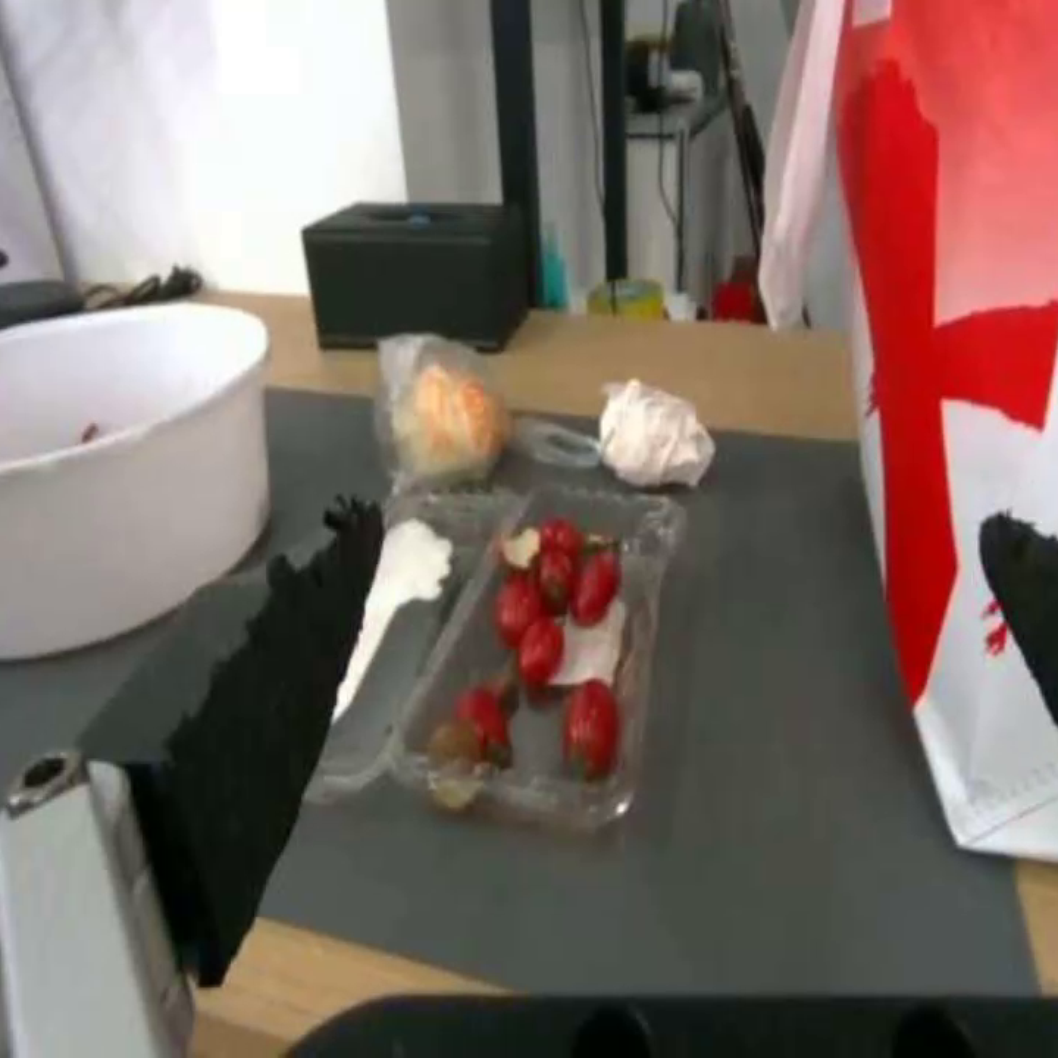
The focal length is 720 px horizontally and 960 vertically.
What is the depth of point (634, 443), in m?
0.514
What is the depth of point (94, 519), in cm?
38.8
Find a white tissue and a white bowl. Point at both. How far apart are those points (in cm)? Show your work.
White tissue: at (654, 443), depth ≈ 51.3 cm
White bowl: at (58, 541), depth ≈ 38.3 cm
Offset in the image plane ≈ 33.4 cm
Depth offset = 51.3 − 38.3 = 13.0 cm
Total distance = √(offset in the image plane² + depth offset²) = √(33.4² + 13.0²) = 35.8 cm
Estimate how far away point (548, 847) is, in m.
0.309
